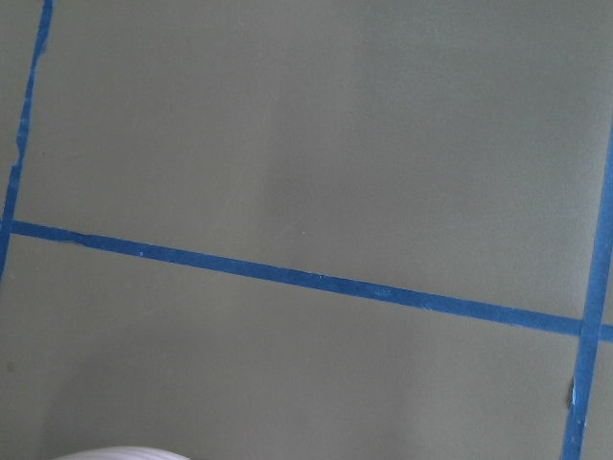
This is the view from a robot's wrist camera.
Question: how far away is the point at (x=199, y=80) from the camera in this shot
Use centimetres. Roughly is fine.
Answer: About 31 cm.

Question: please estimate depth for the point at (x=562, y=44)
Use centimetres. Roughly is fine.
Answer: Its depth is about 27 cm.

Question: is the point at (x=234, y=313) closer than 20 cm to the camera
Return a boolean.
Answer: False

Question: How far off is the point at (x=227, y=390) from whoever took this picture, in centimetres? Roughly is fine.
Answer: The camera is 30 cm from the point at (x=227, y=390).

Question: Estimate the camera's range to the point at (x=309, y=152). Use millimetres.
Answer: Its depth is about 296 mm.

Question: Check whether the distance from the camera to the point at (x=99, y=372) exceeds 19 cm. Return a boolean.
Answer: True

